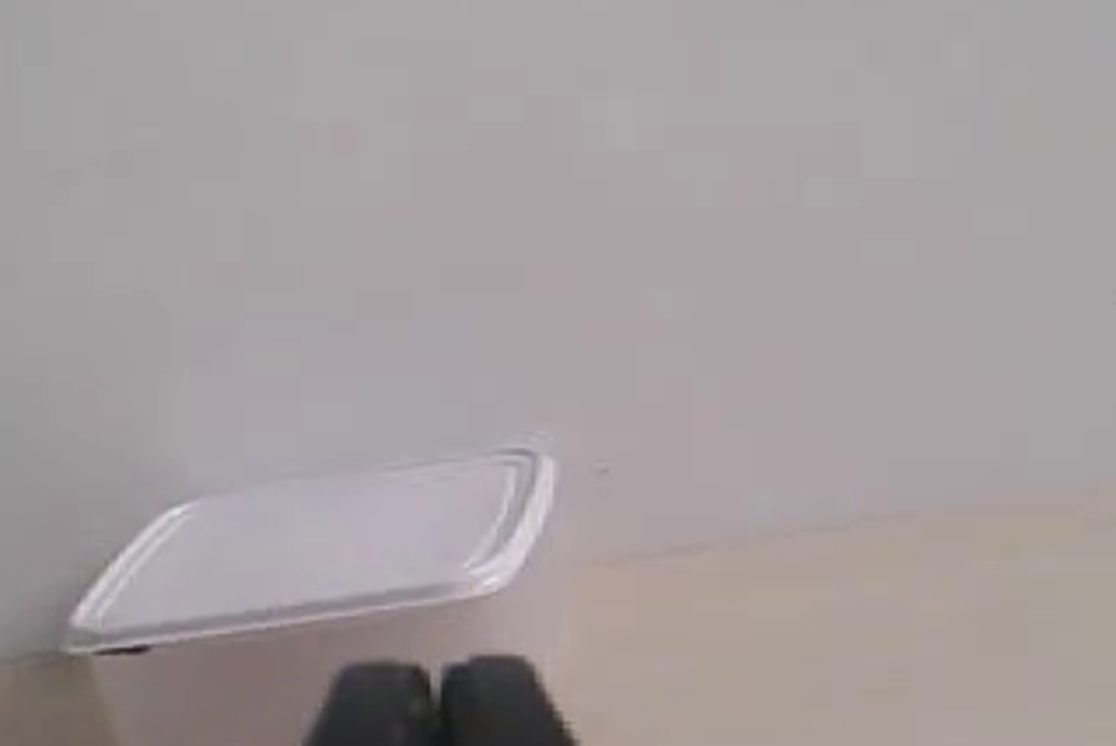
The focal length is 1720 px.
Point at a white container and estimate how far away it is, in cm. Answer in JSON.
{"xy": [222, 628], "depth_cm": 66.9}
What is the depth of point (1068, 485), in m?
0.727
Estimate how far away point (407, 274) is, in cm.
75.0
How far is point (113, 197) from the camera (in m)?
0.764
